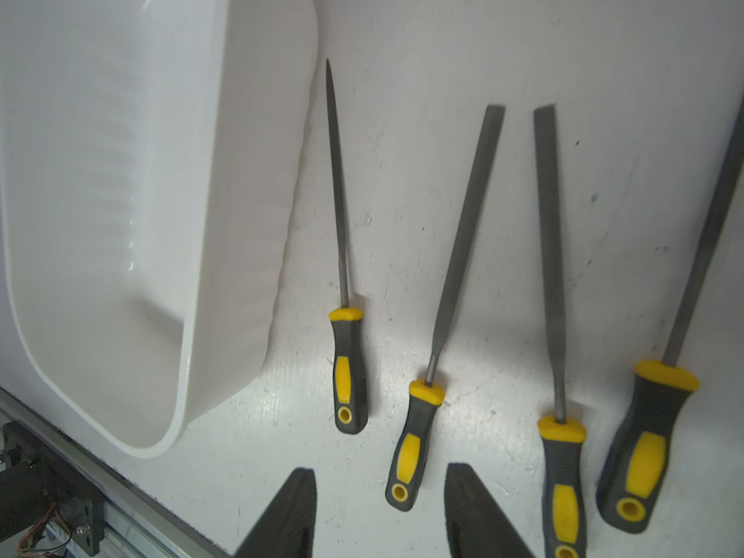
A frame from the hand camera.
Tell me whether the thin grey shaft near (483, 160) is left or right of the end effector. right
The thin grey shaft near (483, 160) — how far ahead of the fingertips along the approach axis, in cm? 7.9cm
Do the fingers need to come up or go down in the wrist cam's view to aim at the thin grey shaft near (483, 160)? up
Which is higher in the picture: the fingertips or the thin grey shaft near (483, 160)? the thin grey shaft near (483, 160)
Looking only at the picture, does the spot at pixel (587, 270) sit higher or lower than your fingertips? higher
